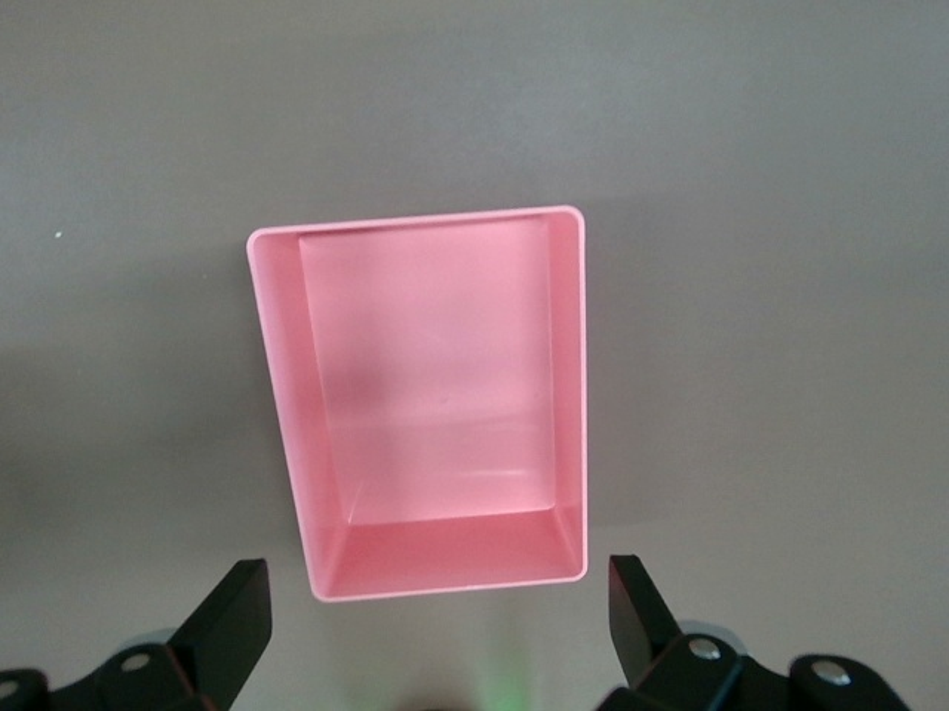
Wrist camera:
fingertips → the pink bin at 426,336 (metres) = 0.377
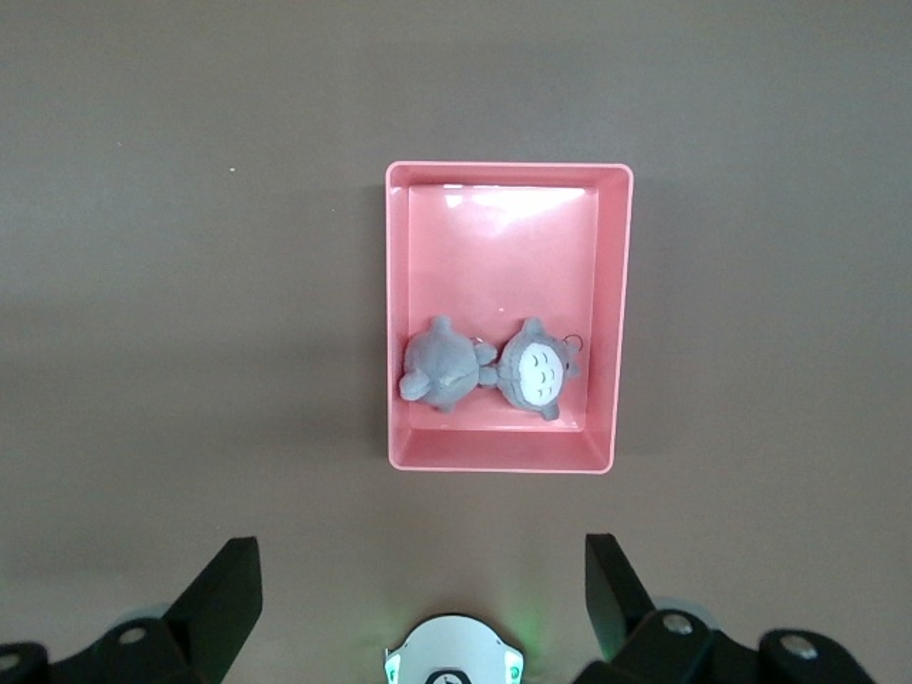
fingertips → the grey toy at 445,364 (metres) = 0.444
